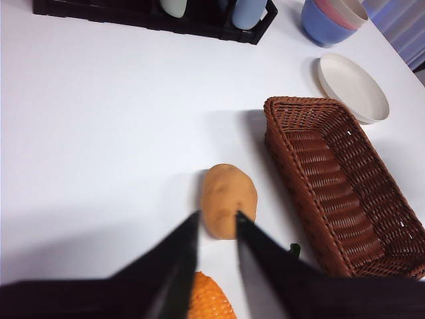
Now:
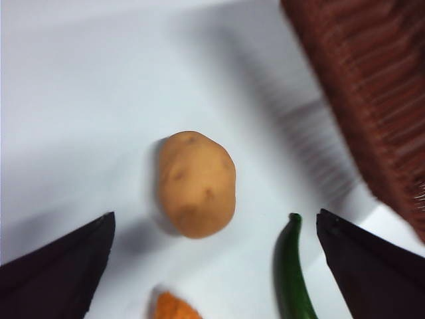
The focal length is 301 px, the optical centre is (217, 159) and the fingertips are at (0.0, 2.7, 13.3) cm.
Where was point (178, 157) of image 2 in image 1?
[221, 177]
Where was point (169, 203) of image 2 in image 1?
[211, 207]
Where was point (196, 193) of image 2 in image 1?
[232, 203]
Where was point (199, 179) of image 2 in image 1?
[234, 194]
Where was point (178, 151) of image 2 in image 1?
[221, 173]
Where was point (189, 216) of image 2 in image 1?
[224, 218]
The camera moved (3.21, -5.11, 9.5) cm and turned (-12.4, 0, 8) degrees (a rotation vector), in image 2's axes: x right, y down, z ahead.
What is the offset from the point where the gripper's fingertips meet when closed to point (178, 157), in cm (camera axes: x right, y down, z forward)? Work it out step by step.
In image 1: (221, 177)
Lens distortion: small
Corrected for the turn = (221, 177) rotated by (12.4, 0, -8) degrees = (219, 111)
Disparity in y = 111 - 157 = -46 px
Pixels from centre = 111 - 159 = -48 px
Depth = (focal length × move down - pixels from centre × move ahead) / disparity = (301 × (-5.11) - (-48) × 9.5) / (-46) = (-1538.11 - (-456)) / (-46) = -1082.11 / (-46) = 23.5 cm
Right of the camera = (x - centre x) × depth / focal length = (178 - 217) × 23.5 / 301 = -3.0 cm
Down from the camera = (y - centre y) × depth / focal length = (157 - 159) × 23.5 / 301 = -0.2 cm
From the fingertips = (right, down, depth) - fingertips = (-3.0, -0.2, 23.5) - (0.0, 2.7, 13.3) = (-3.0, -2.9, 10.2) cm
Would closing now pinch that exact spot? no
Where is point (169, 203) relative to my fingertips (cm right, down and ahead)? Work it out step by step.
In image 1: (211, 207)
Lens distortion: small
Corrected for the turn = (211, 207) rotated by (12.4, 0, -8) degrees = (213, 142)
Disparity in y = 142 - 203 = -61 px
Pixels from centre = 142 - 159 = -17 px
Depth = (focal length × move down - pixels from centre × move ahead) / disparity = (301 × (-5.11) - (-17) × 9.5) / (-61) = (-1538.11 - (-161.5)) / (-61) = -1376.61 / (-61) = 22.6 cm
Right of the camera = (x - centre x) × depth / focal length = (169 - 217) × 22.6 / 301 = -3.6 cm
Down from the camera = (y - centre y) × depth / focal length = (203 - 159) × 22.6 / 301 = 3.3 cm
From the fingertips = (right, down, depth) - fingertips = (-3.6, 3.3, 22.6) - (0.0, 2.7, 13.3) = (-3.6, 0.6, 9.3) cm
Would closing now pinch that exact spot? no
